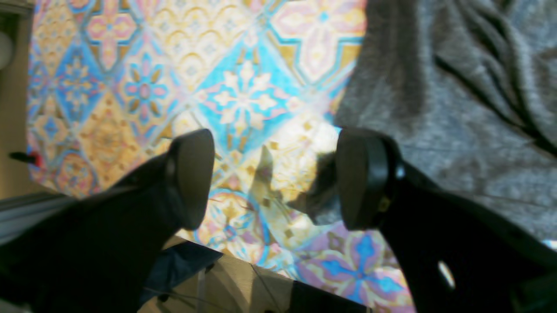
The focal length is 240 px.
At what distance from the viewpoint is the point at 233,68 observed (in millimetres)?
222

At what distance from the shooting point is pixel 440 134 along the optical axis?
147 millimetres

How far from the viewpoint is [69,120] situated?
0.350m

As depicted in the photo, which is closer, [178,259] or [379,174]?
[379,174]

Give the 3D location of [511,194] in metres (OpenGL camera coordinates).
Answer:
(0.134, -0.021, -0.137)

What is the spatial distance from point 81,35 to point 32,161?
26.0 centimetres

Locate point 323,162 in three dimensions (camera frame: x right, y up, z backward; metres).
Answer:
(0.033, -0.003, -0.189)

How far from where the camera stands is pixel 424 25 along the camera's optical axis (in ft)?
0.504

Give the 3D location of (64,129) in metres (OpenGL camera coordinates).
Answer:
(-0.338, 0.046, -0.361)

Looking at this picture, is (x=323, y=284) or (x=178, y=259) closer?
(x=323, y=284)

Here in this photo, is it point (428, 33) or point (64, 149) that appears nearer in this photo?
point (428, 33)

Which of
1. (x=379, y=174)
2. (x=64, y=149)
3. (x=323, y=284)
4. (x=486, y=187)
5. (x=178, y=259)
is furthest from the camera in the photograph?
(x=178, y=259)

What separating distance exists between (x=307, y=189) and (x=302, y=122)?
5.5cm

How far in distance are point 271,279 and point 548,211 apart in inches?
42.85

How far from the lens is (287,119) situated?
201mm

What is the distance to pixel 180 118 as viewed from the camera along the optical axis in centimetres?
25.3

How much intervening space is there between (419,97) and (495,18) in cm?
5.9

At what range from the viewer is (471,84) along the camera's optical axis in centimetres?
14.5

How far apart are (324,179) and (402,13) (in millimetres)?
128

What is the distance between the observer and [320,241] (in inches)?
7.68

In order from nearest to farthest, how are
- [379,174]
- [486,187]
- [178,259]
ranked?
[379,174]
[486,187]
[178,259]

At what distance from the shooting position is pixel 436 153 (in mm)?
149

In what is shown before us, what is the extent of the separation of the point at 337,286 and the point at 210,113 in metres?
0.195
